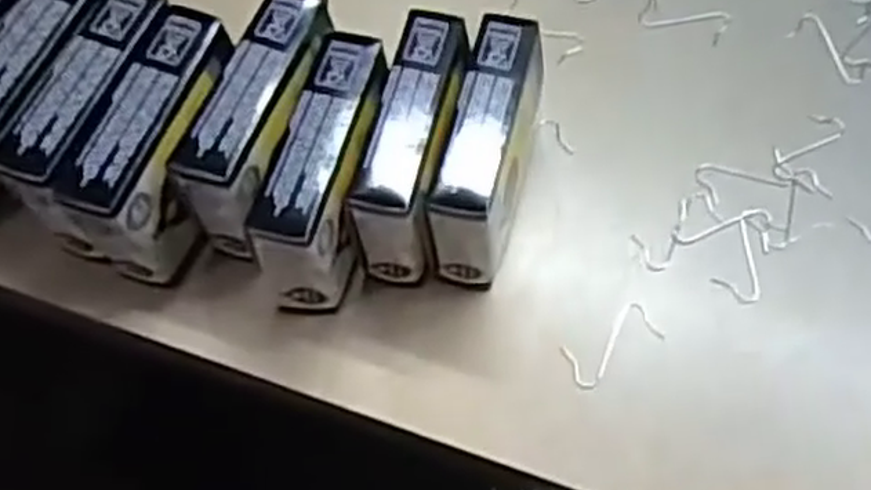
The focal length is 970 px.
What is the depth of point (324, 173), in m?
0.30
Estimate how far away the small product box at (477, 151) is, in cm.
31.9
